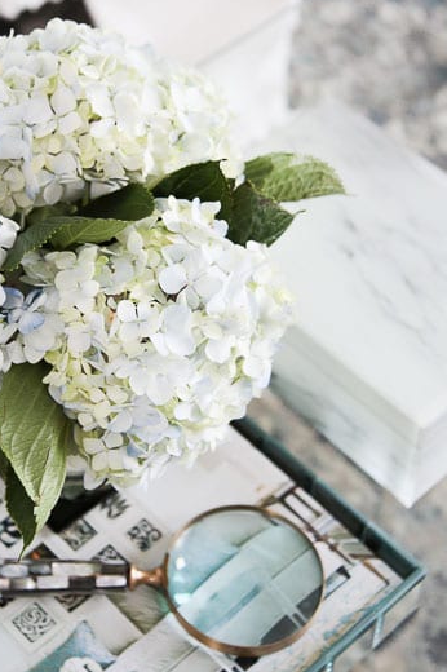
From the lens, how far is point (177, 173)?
815 mm

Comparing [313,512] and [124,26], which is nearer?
[313,512]

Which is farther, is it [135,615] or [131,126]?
[135,615]

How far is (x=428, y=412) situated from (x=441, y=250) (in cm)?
16

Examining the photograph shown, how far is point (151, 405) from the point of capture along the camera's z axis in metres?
0.78

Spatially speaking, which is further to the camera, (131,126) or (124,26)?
(124,26)

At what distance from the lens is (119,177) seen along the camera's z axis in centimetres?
79

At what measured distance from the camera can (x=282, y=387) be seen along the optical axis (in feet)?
3.56

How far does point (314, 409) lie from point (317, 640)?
0.18m

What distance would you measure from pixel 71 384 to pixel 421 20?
2.33ft

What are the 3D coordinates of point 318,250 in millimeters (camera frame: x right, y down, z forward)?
(71, -65, 1100)

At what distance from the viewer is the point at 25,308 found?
0.77 m

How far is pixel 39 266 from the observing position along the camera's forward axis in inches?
30.6

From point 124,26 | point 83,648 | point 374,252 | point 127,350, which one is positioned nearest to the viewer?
point 127,350

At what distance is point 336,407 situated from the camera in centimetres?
105

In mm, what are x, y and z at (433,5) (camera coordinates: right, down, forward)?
(196, -308, 1361)

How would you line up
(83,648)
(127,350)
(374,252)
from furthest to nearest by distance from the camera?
1. (374,252)
2. (83,648)
3. (127,350)

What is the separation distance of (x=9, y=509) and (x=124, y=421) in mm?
92

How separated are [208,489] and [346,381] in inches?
4.8

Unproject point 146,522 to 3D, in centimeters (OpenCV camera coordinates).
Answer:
(-5, 13, 100)

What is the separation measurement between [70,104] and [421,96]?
59 centimetres

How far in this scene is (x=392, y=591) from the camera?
979 millimetres

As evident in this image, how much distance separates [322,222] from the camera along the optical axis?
1.12m
